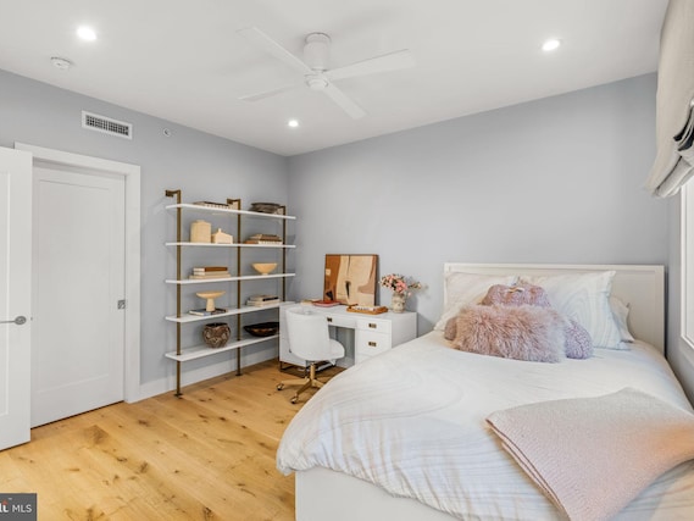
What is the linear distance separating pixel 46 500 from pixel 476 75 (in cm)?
377

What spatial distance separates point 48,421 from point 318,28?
138 inches

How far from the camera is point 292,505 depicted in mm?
1938

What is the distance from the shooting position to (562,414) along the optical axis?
128 cm

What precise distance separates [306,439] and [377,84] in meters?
2.51

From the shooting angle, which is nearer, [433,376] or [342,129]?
[433,376]

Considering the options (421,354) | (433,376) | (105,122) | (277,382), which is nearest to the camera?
(433,376)

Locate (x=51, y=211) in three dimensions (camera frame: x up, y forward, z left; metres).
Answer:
(0.39, 2.88, 2.35)

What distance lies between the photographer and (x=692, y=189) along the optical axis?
1.95m

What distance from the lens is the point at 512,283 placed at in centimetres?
277

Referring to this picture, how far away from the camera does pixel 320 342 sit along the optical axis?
10.7 feet

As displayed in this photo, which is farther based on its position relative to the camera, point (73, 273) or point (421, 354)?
point (73, 273)

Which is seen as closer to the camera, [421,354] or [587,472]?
[587,472]

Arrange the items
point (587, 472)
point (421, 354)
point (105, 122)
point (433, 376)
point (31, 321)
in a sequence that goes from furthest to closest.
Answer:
point (105, 122), point (31, 321), point (421, 354), point (433, 376), point (587, 472)

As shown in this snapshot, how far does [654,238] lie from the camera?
8.77 feet

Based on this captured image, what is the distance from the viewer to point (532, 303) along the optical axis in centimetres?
245

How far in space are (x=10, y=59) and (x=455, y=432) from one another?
138 inches

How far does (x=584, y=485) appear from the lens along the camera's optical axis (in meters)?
1.02

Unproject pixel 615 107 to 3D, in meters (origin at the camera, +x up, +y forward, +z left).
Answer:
(1.15, 2.80, -2.03)

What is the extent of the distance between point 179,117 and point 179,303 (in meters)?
1.78

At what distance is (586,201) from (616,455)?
7.81 feet

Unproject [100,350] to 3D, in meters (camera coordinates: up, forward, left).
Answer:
(-0.79, 3.19, 2.16)

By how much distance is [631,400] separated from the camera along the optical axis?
1354mm
